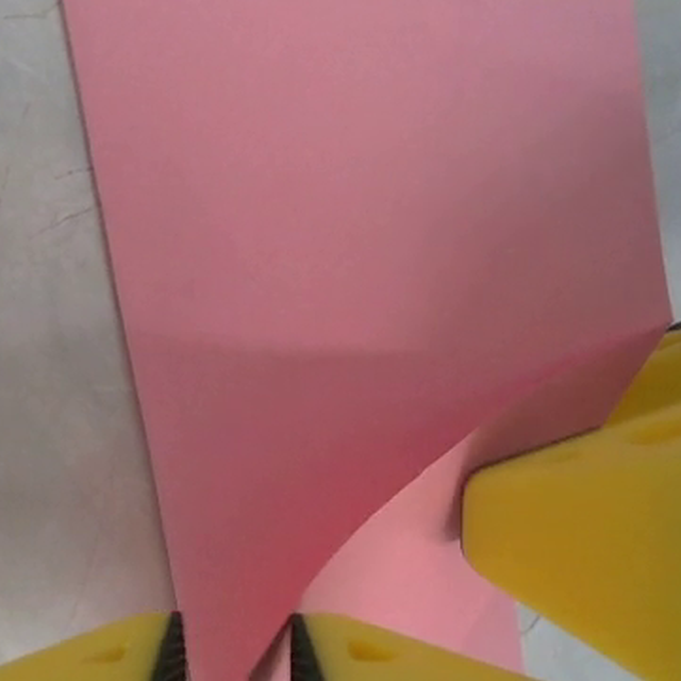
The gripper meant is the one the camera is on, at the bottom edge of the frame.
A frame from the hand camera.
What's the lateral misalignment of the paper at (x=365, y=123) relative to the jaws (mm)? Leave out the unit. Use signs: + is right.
27
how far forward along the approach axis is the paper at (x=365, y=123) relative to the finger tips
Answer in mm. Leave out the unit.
90
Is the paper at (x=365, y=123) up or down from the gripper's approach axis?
up
